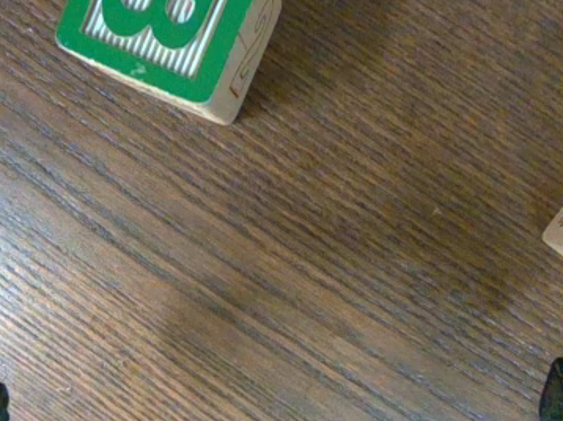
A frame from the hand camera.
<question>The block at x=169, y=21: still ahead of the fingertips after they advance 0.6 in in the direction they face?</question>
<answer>Yes.</answer>
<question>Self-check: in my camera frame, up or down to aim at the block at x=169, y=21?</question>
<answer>up</answer>
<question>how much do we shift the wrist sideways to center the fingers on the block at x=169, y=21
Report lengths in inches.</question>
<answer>0.6 to the left</answer>
